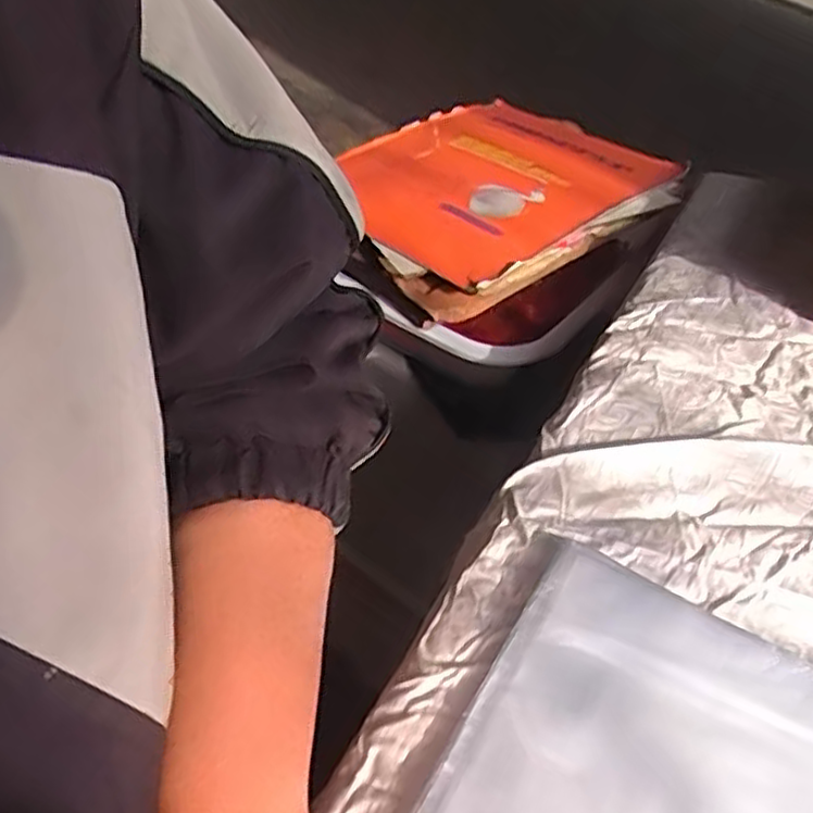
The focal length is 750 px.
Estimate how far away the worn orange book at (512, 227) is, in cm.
71.1
